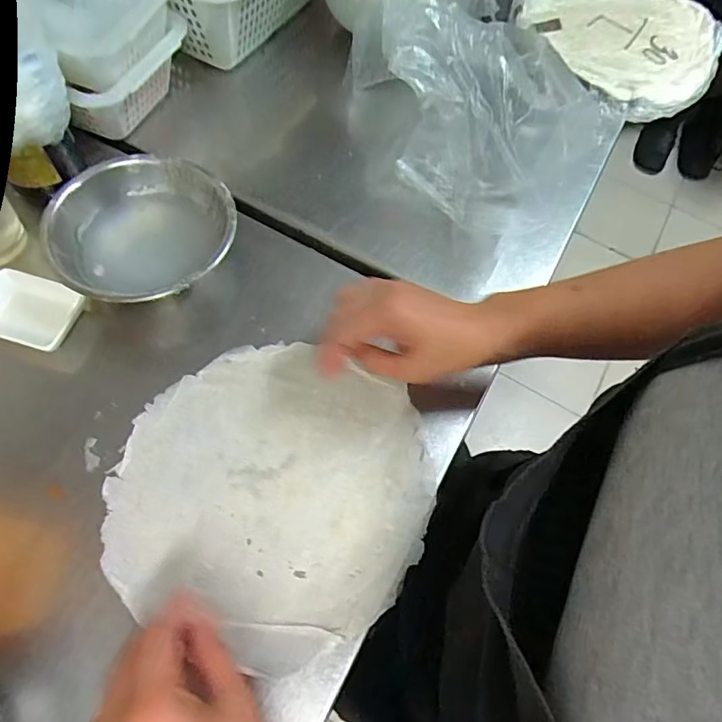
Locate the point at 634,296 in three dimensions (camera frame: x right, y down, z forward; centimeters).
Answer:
(19.2, -4.5, 35.7)

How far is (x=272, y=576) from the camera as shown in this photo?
366 mm

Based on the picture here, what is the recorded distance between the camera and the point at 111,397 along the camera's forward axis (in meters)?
0.418

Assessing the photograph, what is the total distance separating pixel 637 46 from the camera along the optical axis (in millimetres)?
669

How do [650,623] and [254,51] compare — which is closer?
[650,623]

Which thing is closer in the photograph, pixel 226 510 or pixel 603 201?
pixel 226 510

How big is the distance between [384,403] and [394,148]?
1.259 feet

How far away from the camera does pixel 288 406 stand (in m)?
0.420

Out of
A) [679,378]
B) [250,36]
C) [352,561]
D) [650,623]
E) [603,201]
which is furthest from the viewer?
[603,201]

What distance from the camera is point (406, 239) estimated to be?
1.693ft

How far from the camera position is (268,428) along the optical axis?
41.2 cm

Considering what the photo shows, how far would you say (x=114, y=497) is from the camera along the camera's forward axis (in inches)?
14.99

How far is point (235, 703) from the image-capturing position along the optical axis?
0.264 meters

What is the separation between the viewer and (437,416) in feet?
1.420

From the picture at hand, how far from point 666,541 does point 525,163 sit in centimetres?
42.8

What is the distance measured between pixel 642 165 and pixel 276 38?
5.387 ft

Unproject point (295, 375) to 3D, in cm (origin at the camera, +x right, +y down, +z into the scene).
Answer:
(-5.5, 1.2, 43.2)

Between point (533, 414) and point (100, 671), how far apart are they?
0.634 meters

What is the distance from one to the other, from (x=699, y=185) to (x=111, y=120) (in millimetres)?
2017

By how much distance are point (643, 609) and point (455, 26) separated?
52.8cm

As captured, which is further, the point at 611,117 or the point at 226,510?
the point at 611,117

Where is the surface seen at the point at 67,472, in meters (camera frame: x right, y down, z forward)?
(-0.224, 0.086, 0.389)

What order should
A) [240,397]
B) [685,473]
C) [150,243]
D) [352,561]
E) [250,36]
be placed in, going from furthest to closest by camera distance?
[250,36] → [150,243] → [240,397] → [352,561] → [685,473]
